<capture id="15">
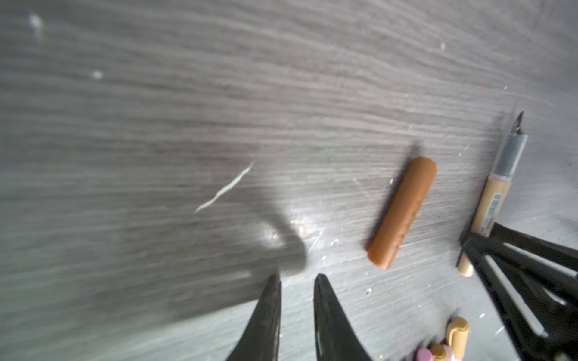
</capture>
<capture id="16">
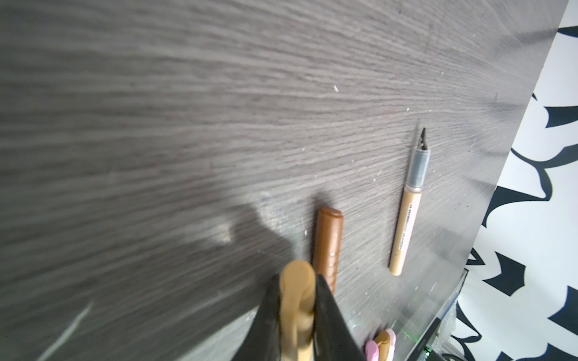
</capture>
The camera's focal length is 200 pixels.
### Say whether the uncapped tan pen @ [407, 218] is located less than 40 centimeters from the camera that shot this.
yes

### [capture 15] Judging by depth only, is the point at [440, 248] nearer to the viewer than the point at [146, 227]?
no

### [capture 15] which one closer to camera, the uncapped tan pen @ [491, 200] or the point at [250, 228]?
Of the two, the uncapped tan pen @ [491, 200] and the point at [250, 228], the one nearest the camera is the point at [250, 228].

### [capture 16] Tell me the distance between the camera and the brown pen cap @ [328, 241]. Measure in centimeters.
The camera's distance to the brown pen cap @ [328, 241] comes out to 9.4 centimeters.

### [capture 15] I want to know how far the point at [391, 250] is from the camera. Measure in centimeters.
In camera coordinates, the point at [391, 250] has a depth of 10.5 centimeters.

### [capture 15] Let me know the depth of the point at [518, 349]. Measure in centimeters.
The range from the camera to the point at [518, 349] is 12.7 centimeters.

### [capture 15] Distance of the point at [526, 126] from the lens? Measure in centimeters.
The distance between the lens and the point at [526, 126] is 14.7 centimeters.

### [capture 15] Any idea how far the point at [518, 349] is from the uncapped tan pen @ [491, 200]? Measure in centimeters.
The point at [518, 349] and the uncapped tan pen @ [491, 200] sit about 8.7 centimeters from each other.

